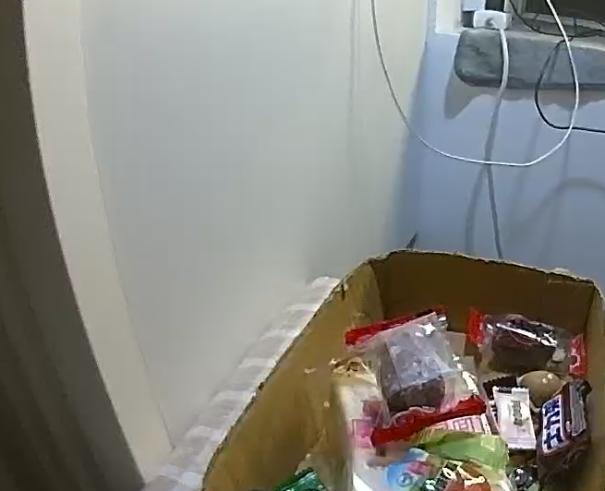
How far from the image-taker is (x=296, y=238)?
51.2cm

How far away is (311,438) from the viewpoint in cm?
32.4

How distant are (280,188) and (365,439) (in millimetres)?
256

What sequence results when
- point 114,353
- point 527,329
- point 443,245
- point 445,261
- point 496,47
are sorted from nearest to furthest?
point 114,353
point 527,329
point 445,261
point 496,47
point 443,245

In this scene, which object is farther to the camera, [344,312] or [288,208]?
[288,208]

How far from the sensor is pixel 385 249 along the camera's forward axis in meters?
0.76

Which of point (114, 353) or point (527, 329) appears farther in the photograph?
point (527, 329)

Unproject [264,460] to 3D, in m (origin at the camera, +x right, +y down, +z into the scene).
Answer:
(-0.023, 0.108, 0.279)

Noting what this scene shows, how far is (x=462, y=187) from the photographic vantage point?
2.783ft

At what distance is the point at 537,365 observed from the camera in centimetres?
34.9

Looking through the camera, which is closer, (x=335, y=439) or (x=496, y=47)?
(x=335, y=439)

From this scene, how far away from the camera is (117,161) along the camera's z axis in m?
0.29

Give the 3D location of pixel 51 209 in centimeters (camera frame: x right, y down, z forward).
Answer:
(-11.8, -2.0, 24.7)

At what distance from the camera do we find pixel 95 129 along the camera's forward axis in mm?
275

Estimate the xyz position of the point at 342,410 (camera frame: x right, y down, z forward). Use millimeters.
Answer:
(19, 83, 280)

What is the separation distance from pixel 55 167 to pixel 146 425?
16.4 centimetres

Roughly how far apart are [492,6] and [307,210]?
60.3 cm

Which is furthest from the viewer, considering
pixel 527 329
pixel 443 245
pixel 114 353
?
pixel 443 245

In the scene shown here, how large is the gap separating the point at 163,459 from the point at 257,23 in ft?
0.98

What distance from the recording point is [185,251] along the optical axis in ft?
1.19

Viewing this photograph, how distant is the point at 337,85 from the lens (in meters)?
0.54

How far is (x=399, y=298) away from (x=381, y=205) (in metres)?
0.30

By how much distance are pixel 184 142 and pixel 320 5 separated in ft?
0.69
